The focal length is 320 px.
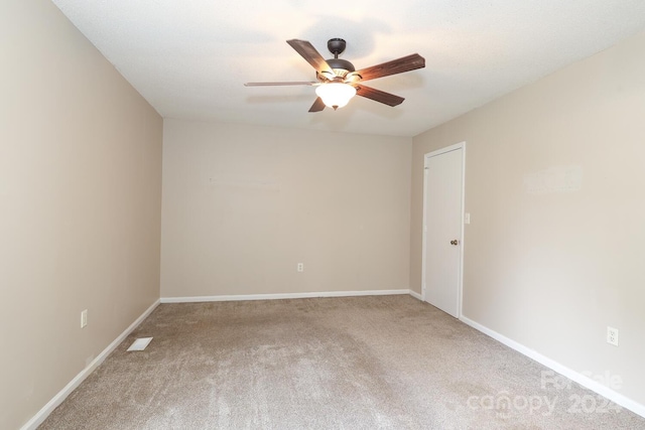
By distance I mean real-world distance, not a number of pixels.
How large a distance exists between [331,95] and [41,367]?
2.34m

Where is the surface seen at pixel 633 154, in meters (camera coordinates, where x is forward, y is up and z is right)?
(2.05, 0.39, 1.99)

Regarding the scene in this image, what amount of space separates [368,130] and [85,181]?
134 inches

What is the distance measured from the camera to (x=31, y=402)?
68.6 inches

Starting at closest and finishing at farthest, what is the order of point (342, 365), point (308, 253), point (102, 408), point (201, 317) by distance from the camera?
point (102, 408) < point (342, 365) < point (201, 317) < point (308, 253)

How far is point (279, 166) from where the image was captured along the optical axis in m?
4.47

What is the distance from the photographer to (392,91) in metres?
3.04

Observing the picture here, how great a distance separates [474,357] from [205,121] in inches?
159

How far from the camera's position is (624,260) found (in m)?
2.09

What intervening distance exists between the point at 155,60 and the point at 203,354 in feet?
7.95

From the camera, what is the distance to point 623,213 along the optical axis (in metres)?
2.10

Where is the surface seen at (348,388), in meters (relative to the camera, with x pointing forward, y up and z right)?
(2.21, -1.20, 0.18)

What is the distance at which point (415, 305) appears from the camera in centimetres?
427

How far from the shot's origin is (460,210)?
12.2ft

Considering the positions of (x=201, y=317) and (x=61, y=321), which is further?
(x=201, y=317)

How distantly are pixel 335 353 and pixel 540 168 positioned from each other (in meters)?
2.36

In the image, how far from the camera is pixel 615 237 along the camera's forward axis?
214 cm

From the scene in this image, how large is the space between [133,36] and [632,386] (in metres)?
3.99

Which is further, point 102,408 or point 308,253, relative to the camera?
point 308,253

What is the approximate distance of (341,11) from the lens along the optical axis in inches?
73.1

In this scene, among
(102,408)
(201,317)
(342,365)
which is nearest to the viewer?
(102,408)

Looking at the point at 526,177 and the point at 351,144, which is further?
the point at 351,144

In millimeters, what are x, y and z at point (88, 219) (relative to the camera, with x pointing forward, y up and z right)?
(2303, -29, -1690)
